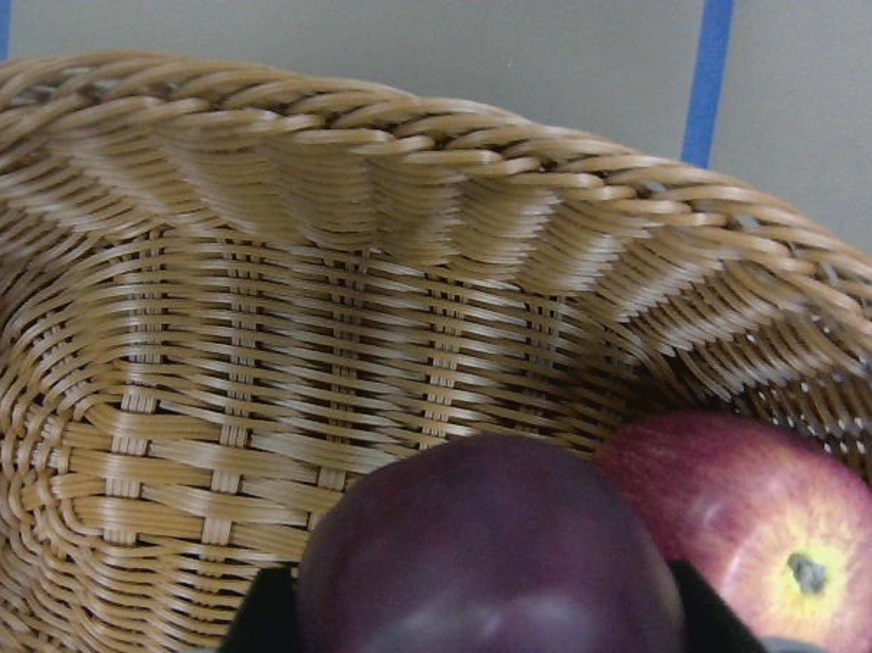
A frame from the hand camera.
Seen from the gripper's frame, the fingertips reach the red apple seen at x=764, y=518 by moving 7 centimeters to the right, 2 centimeters up and 0 centimeters back.
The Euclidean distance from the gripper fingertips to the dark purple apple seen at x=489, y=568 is 5 centimeters.
